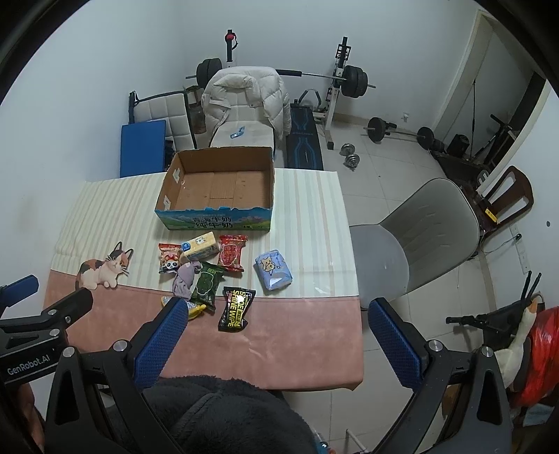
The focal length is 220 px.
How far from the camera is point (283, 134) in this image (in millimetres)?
1594

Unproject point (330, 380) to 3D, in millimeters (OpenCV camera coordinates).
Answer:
(134, 362, 448)

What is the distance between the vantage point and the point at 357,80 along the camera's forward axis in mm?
1366

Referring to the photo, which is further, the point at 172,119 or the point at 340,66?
the point at 340,66

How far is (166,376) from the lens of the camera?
426 millimetres

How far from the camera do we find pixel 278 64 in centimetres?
160.3

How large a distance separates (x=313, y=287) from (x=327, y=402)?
35.58 inches

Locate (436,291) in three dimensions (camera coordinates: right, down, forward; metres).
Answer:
(1.200, 0.409, 1.273)

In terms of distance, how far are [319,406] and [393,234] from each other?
40.72 inches

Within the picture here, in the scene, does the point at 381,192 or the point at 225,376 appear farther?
the point at 381,192

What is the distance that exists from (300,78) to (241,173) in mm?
1717

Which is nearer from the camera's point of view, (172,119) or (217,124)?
(172,119)

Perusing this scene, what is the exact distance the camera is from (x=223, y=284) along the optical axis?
0.56 m

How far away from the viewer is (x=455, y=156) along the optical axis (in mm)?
2131

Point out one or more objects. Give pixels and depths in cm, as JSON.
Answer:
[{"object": "panda snack pack", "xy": [169, 262], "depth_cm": 54.1}, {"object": "open cardboard box", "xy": [215, 218], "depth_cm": 57.6}, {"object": "green pack", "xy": [207, 285], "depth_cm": 51.2}, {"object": "black wipe pack", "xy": [237, 308], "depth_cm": 50.9}, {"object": "yellow tissue pack", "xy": [200, 246], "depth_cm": 53.8}, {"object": "blue tissue pack", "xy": [273, 269], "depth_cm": 54.9}]

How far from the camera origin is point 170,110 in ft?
3.29

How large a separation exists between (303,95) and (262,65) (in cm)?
52.8

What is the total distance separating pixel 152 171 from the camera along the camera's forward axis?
1.04m
